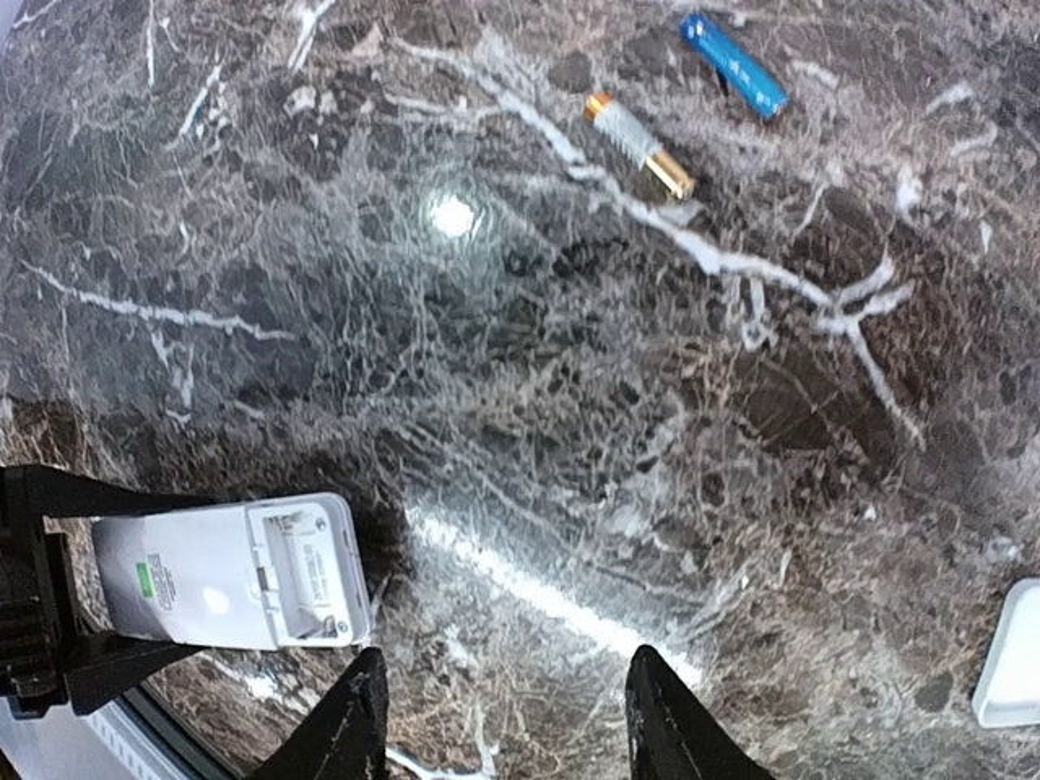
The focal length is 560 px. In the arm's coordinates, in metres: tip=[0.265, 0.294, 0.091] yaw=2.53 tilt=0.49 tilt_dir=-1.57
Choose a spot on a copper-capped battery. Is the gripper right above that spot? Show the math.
Copper-capped battery: pixel (605, 112)
Going straight down, the gripper lands at: (583, 542)
Gap right in the image ~ 0.010 m
Gap up in the image ~ 0.133 m
Image right, in the arm's axes = (cos(yaw), sin(yaw)) = (cos(2.53), sin(2.53)) = (-0.819, 0.574)
Image up, in the arm's axes = (-sin(yaw), cos(yaw)) = (-0.574, -0.819)
Move = gap right * image right + gap up * image up = 0.010 * (-0.819, 0.574) + 0.133 * (-0.574, -0.819) = (-0.085, -0.103) m
Target = tip + move = (0.265, 0.294) + (-0.085, -0.103) = (0.180, 0.191) m
Distance to move = sqrt((-0.085)**2 + (-0.103)**2) = 0.134 m
Lined up (within 0.02 m)? 0.134 >= 0.02, so no
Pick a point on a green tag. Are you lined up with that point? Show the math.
Green tag: pixel (142, 569)
Going straight down, the gripper lands at: (583, 542)
Gap right in the image ~ -0.171 m
Gap up in the image ~ -0.025 m
Image right, in the arm's axes = (cos(yaw), sin(yaw)) = (cos(2.53), sin(2.53)) = (-0.819, 0.574)
Image up, in the arm's axes = (-sin(yaw), cos(yaw)) = (-0.574, -0.819)
Move = gap right * image right + gap up * image up = -0.171 * (-0.819, 0.574) + (-0.025) * (-0.574, -0.819) = (0.154, -0.078) m
Target = tip + move = (0.265, 0.294) + (0.154, -0.078) = (0.419, 0.216) m
Distance to move = sqrt(0.154**2 + (-0.078)**2) = 0.173 m
Lined up (within 0.02 m)? 0.173 >= 0.02, so no
